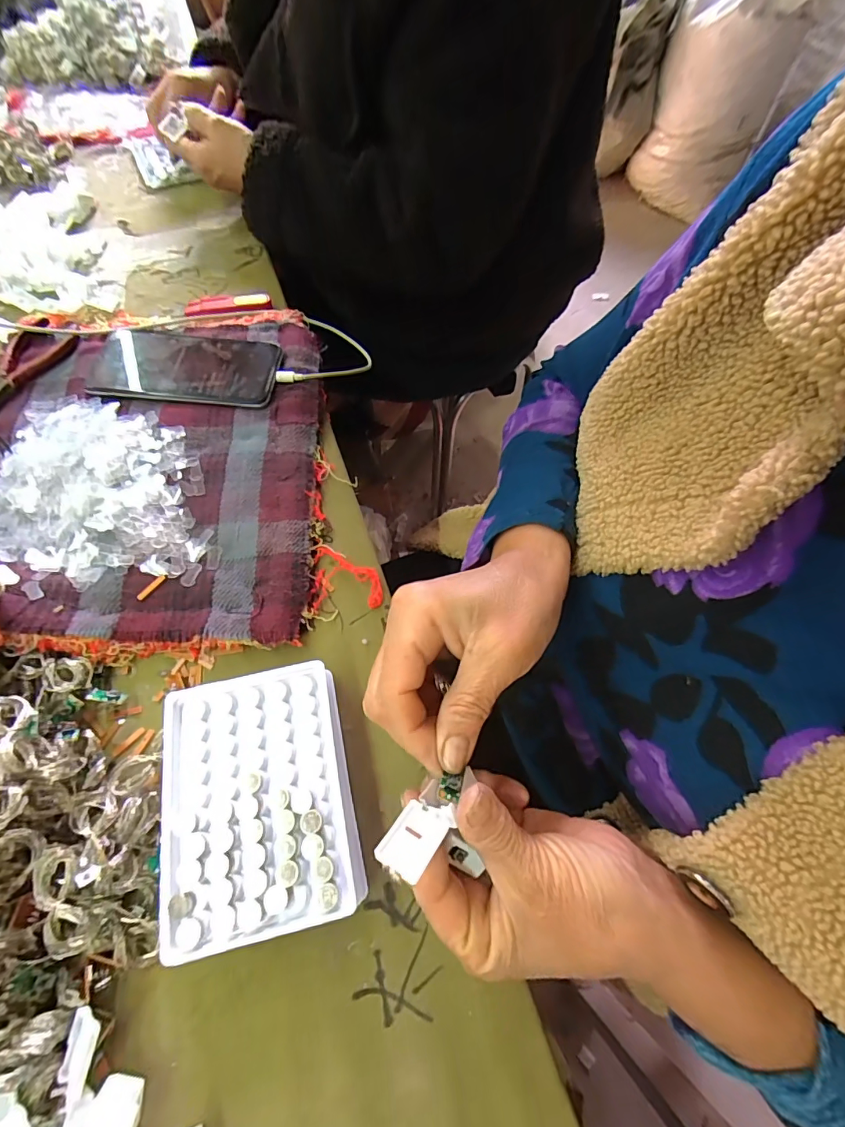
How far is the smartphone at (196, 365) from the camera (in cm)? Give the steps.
Edges: (92, 363), (276, 378)
Actual span parallel to the image plane ≈ 16.6 cm
Apparent span = √((276 − 92)² + (378 − 363)²) = 185 px
Focal length ≈ 460 px
Distance from the camera = focal length × actual span ÷ apparent span = 460 × 16.6 ÷ 185 = 41.3 cm
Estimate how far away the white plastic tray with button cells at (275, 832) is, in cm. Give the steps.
Edges: (263, 671), (263, 942)
Actual span parallel to the image plane ≈ 15.2 cm
Apparent span = 942 − 671 = 271 px
Distance from the camera = focal length × actual span ÷ apparent span = 460 × 15.2 ÷ 271 = 25.8 cm
